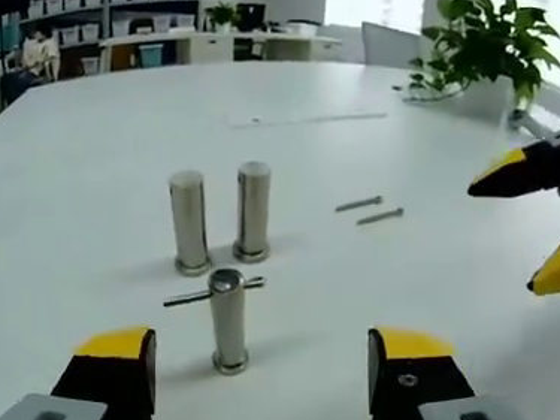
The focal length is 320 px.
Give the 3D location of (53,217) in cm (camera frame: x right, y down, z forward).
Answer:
(-19.8, 0.9, 22.6)

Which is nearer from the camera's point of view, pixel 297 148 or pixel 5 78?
pixel 297 148

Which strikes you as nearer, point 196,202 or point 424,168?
point 196,202

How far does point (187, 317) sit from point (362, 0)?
3.996 metres

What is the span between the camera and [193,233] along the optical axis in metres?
0.185

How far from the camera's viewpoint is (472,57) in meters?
0.631

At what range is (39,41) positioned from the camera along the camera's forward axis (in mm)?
2607

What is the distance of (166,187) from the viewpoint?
0.932 feet

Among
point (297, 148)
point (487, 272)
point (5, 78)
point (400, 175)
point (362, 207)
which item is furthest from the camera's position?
point (5, 78)

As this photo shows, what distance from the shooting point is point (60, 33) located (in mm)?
3225

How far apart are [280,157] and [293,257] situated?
6.46 inches

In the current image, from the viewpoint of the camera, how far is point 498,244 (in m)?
0.251

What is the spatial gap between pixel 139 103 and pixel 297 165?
0.353 metres

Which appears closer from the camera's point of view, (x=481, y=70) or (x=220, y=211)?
(x=220, y=211)

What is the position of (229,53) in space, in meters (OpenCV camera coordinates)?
(-0.423, -1.359, 2.490)

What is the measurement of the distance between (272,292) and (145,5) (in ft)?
16.147

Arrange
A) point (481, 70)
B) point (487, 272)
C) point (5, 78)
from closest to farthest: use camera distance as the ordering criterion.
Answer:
point (487, 272) → point (481, 70) → point (5, 78)

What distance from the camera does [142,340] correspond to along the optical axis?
9.0cm

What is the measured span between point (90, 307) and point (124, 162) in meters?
0.202

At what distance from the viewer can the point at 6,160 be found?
11.93 inches

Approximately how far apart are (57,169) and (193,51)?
250.5 centimetres

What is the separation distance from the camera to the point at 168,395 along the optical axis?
0.421ft

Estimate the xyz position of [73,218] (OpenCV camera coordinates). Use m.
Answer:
(-0.174, 0.010, 0.229)
